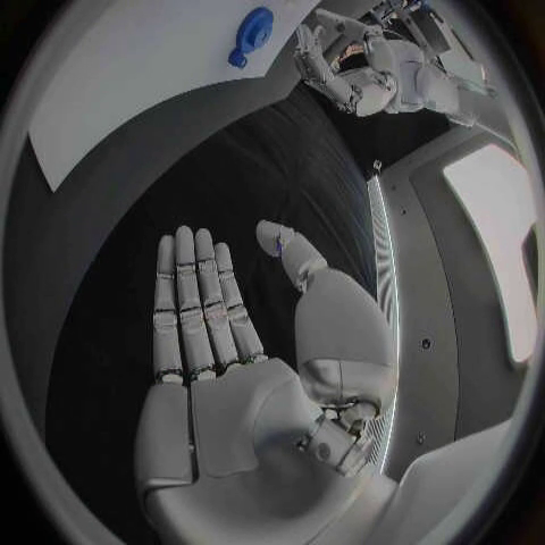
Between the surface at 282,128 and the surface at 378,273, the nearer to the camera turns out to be the surface at 282,128.
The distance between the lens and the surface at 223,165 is 63 centimetres.
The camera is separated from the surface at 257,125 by 85 centimetres.
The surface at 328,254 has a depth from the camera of 103 centimetres.
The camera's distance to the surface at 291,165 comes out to 97 centimetres.
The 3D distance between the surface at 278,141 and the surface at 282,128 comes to 18 centimetres.
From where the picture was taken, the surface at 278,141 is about 95 centimetres away.
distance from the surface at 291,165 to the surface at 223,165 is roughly 54 centimetres
